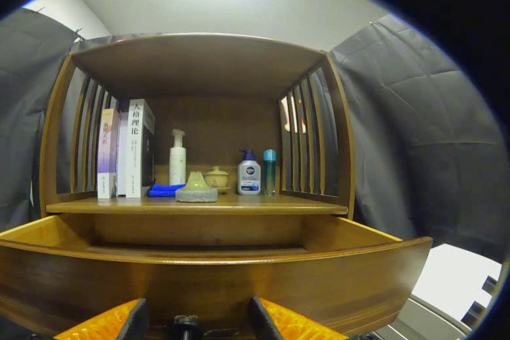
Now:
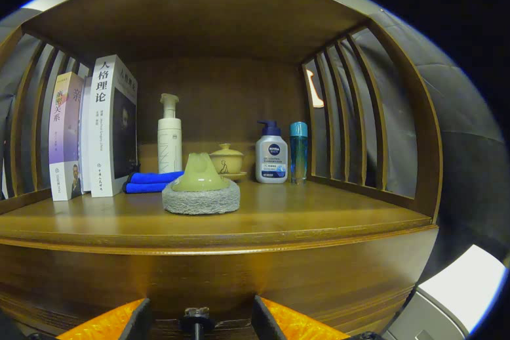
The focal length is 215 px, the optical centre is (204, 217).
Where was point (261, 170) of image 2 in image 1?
[241, 185]
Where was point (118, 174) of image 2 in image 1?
[143, 184]
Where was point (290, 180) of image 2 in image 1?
[263, 193]
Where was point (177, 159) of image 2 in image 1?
[182, 176]
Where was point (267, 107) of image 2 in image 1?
[249, 136]
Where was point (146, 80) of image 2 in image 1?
[161, 115]
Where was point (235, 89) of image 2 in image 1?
[226, 125]
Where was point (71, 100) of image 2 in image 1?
[114, 130]
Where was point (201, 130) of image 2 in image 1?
[200, 156]
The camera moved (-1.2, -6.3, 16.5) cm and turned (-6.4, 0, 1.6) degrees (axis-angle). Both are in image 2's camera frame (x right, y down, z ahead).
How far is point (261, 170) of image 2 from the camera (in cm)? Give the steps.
Same point in image 1: (241, 185)
Lens distortion: too large to triangulate
Depth by eye ≈ 38.1 cm
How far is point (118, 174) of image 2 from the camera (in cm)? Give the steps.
Same point in image 1: (143, 184)
Lens distortion: too large to triangulate
Depth by eye ≈ 30.6 cm
